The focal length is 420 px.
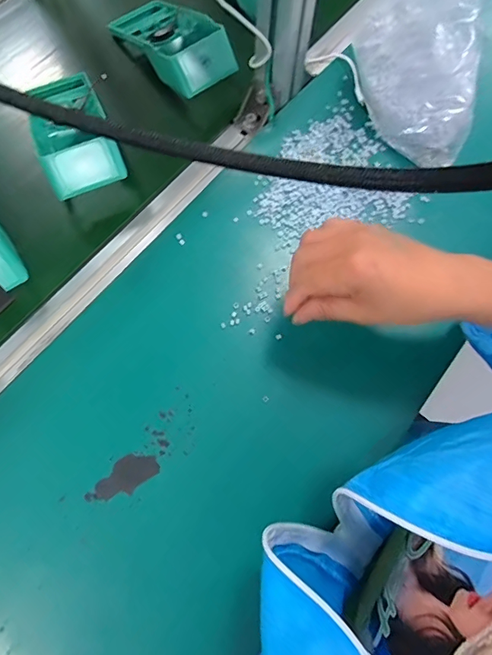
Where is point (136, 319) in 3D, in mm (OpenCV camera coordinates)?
(-107, -8, 398)

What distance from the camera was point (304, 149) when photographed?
0.467m

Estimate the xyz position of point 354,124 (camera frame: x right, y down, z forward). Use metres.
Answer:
(0.124, -0.234, 0.480)

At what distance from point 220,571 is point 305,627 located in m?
0.122

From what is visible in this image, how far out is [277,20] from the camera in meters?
0.392

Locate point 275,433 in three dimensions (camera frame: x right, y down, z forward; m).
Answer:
(0.025, 0.093, 0.374)

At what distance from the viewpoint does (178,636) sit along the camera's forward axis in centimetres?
32.4

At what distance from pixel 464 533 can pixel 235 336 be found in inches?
8.98

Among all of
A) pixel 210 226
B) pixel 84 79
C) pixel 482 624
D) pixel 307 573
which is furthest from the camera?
pixel 84 79

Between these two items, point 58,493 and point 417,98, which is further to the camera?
point 417,98

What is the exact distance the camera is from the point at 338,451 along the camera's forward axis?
0.371 metres

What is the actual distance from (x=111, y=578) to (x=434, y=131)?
1.693ft

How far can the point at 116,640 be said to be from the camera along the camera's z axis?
321 mm

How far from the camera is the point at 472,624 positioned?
0.234 meters

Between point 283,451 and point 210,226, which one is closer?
point 283,451

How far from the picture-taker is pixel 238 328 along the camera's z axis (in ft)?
1.306

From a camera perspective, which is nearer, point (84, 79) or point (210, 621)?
point (210, 621)

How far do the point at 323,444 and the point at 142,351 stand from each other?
0.183 m

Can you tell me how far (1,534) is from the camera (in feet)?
1.106

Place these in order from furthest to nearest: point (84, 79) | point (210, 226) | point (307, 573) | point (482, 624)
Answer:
point (84, 79)
point (210, 226)
point (307, 573)
point (482, 624)

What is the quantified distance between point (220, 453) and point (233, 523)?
0.056 metres

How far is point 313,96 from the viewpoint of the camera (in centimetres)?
49.4

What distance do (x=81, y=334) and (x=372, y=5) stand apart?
0.461 m
